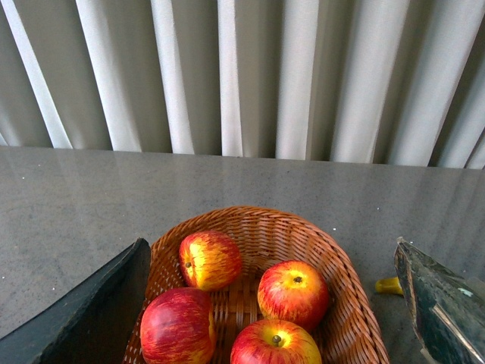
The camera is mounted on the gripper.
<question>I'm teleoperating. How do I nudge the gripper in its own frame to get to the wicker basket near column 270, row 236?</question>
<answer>Right by 2.9 cm, then down by 18.7 cm, then forward by 23.4 cm.</answer>
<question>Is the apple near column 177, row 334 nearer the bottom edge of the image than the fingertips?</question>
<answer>Yes.</answer>
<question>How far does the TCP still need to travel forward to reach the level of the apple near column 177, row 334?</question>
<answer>6.9 cm.</answer>
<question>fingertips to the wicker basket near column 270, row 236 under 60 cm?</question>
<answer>Yes.</answer>
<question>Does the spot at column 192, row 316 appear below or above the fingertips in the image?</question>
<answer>Below.</answer>
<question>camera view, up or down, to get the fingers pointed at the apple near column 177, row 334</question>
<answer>Down.</answer>
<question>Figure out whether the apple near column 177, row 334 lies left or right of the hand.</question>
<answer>Left.</answer>
